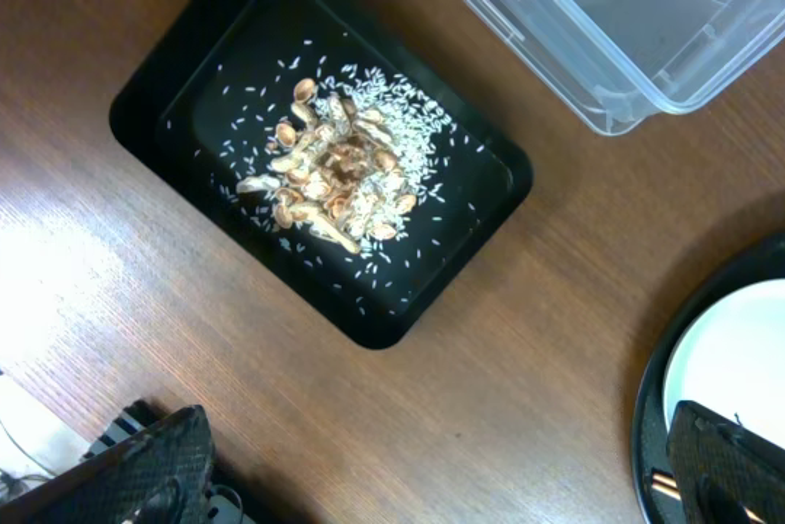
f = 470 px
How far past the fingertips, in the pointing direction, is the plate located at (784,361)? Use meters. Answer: 0.240 meters
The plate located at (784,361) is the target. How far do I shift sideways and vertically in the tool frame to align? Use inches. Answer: Right 11.0 inches and down 6.7 inches
